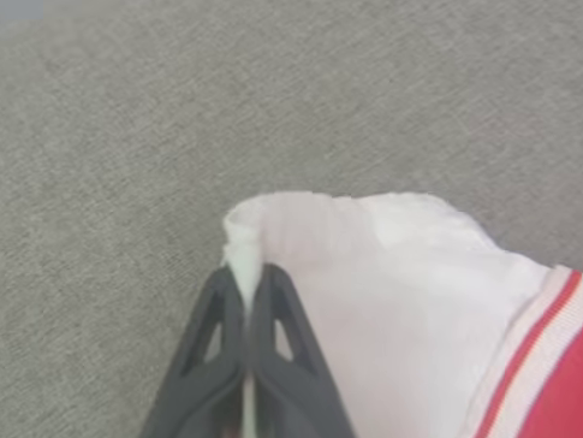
Prompt: Could you work out the distance between the spot at [41, 228] and the sleeve located at [394, 308]?
Response: 127 millimeters

Prompt: the camera and the spot at [41, 228] less than 500 millimeters apart?
Response: yep

Prompt: For my depth test, please say which of the sleeve located at [394, 308] and the spot at [209, 17] is the farther object.
Response: the spot at [209, 17]

Prompt: Which one's nearer, the spot at [315, 36] or the spot at [533, 235]?
Response: the spot at [533, 235]

Prompt: Compute the depth of the spot at [112, 318] in camera coordinates.
Response: 195 millimeters

Prompt: What is the distance between the camera and the spot at [25, 253]?
Response: 205 millimeters

Prompt: What's the camera's distance to the spot at [69, 347]?
Response: 192 millimeters

